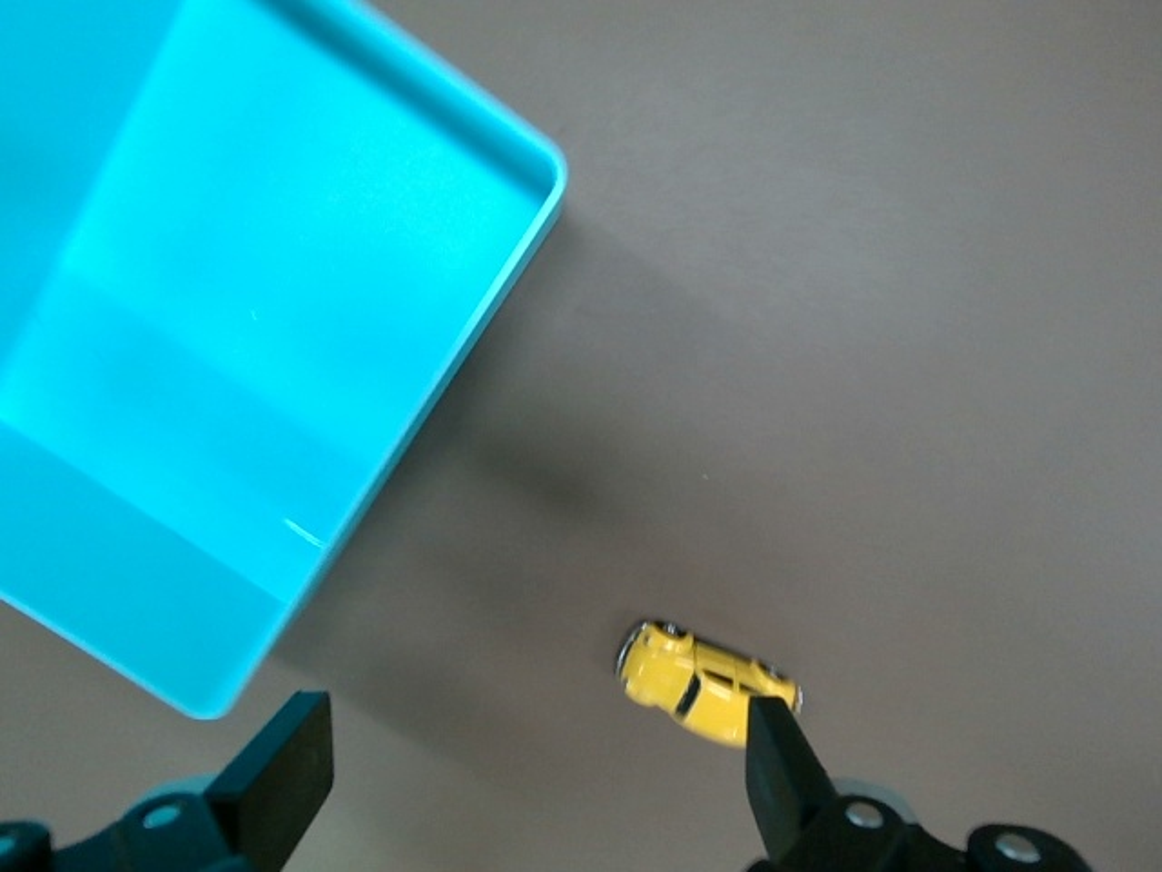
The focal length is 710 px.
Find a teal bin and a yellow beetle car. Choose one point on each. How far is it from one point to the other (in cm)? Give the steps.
Teal bin: at (273, 217), depth ≈ 37.2 cm
Yellow beetle car: at (696, 680), depth ≈ 39.8 cm
Gap in the image plane ≈ 34.2 cm
Depth gap = 39.8 - 37.2 = 2.6 cm
Total distance = sqrt(gap in the image plane^2 + depth gap^2) = sqrt(34.2^2 + 2.6^2) = 34.3 cm
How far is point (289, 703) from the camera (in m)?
0.142
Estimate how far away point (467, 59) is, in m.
0.347
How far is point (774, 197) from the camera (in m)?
0.354
